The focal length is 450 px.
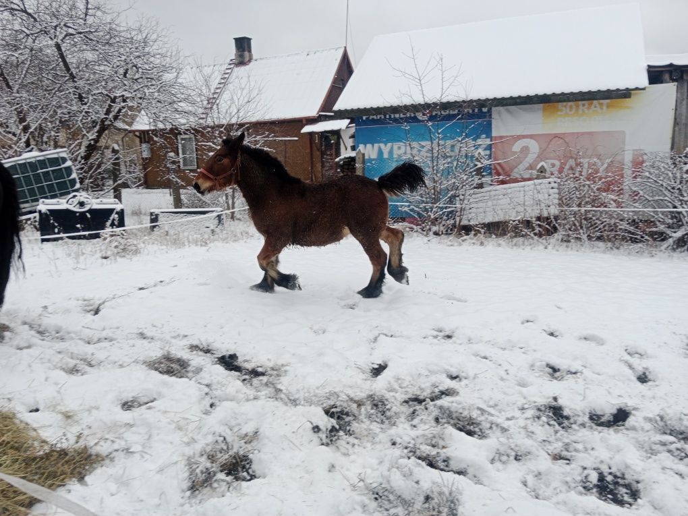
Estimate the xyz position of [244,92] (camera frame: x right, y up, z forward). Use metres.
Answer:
(-4.49, 7.45, 20.52)

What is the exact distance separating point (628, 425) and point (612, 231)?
574cm

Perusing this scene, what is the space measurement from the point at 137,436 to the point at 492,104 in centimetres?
978

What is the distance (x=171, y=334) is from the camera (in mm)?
3998

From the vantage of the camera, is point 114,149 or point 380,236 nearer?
point 380,236

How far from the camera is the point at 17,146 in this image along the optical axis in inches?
408

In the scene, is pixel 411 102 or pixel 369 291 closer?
pixel 369 291

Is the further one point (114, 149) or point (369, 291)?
point (114, 149)

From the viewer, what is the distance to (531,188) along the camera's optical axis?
830cm

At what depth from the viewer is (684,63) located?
9.05 metres

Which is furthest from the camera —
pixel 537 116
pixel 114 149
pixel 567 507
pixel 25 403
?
pixel 114 149

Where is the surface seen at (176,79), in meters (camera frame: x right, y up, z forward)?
(-4.53, 4.83, 12.30)

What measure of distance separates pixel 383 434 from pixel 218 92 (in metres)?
17.1

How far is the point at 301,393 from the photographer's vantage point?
302cm

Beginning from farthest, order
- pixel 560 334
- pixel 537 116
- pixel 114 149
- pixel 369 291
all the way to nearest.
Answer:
1. pixel 114 149
2. pixel 537 116
3. pixel 369 291
4. pixel 560 334

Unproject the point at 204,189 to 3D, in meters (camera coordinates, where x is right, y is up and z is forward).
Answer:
(-1.46, 0.72, 4.76)

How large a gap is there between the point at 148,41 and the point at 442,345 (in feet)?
38.6

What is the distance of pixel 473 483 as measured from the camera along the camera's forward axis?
2219mm

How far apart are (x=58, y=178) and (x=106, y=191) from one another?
8.76ft

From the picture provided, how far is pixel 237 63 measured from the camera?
23328mm

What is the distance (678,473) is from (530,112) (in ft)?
30.5

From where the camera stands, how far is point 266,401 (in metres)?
2.91

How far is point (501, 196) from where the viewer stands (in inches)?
345
